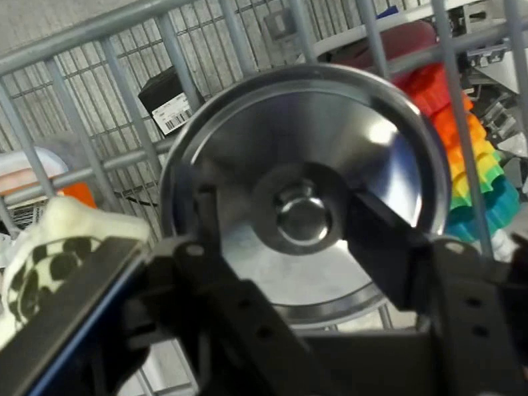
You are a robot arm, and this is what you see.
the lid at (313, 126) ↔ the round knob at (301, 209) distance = 28 mm
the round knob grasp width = 17 mm
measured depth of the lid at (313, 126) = 161 mm
